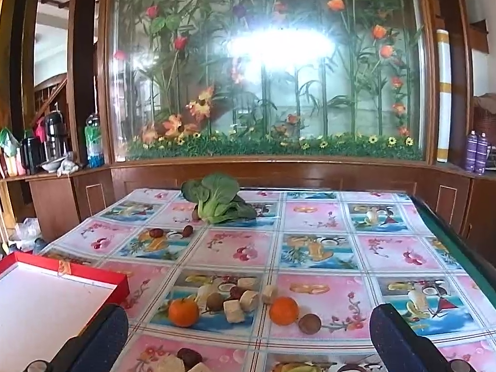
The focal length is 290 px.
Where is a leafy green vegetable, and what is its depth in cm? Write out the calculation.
Pixel: (217, 198)
Edge pixels: (215, 173), (221, 222)
Size in the image = √((221 − 215)² + (222 − 173)²) = 49 px
Real size ≈ 10.2 cm
Depth = focal length × real size ÷ size in the image = 290 × 10.2 ÷ 49 = 60.4 cm
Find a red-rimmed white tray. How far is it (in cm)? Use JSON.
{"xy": [15, 315], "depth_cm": 28.8}
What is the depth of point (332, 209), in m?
0.643
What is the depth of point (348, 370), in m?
0.246
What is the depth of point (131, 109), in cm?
147.7
